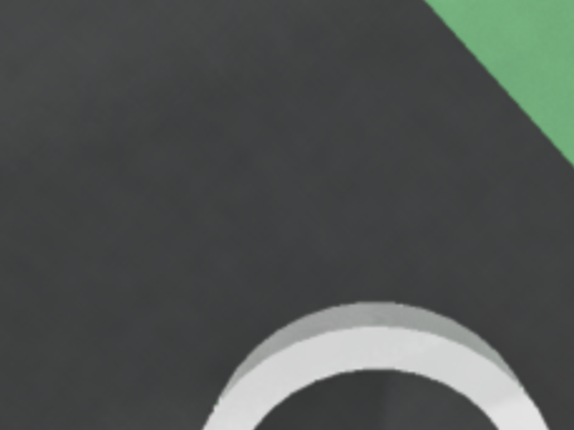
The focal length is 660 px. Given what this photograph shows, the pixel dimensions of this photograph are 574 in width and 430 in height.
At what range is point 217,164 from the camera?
180 millimetres

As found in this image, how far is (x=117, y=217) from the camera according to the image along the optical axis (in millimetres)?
185

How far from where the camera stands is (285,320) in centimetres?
18.3

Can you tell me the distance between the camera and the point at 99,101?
0.597 ft

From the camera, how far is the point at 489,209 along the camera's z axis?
174 millimetres
